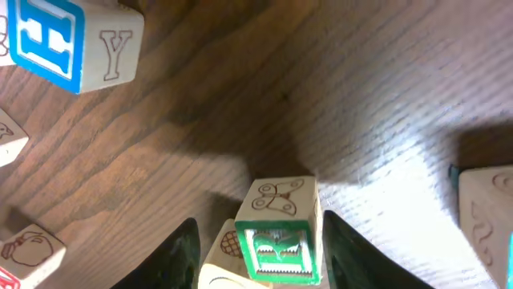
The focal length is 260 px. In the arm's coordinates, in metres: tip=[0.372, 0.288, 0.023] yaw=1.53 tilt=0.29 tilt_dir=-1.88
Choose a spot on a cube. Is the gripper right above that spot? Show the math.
Cube: at (278, 220)
Where the gripper would land: (253, 238)
Offset right in the picture ≈ 0.009 m
Offset up in the picture ≈ 0.009 m
Picture right, in the arm's axes = (cos(yaw), sin(yaw)) = (cos(1.53), sin(1.53)) = (0.041, 0.999)
Picture up, in the arm's axes = (-sin(yaw), cos(yaw)) = (-0.999, 0.041)
Move = offset right · picture right + offset up · picture up = 0.009 · (0.041, 0.999) + 0.009 · (-0.999, 0.041) = (-0.009, 0.009) m
Goal = tip + move = (0.372, 0.288) + (-0.009, 0.009) = (0.363, 0.297) m
Length of the move = √((-0.009)² + 0.009²) = 0.013 m
Lined up (within 0.02 m)? 0.013 < 0.02, so yes
